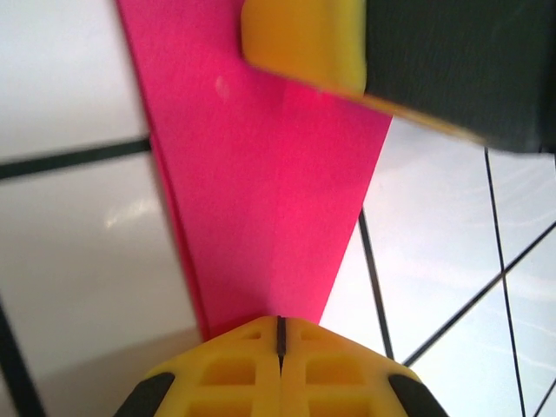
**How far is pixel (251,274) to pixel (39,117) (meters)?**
0.060

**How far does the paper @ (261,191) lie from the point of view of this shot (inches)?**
3.7

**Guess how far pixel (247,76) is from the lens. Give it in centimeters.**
9.1

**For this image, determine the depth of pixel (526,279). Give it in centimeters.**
20.2

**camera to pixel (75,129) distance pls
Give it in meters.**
0.070

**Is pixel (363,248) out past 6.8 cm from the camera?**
yes

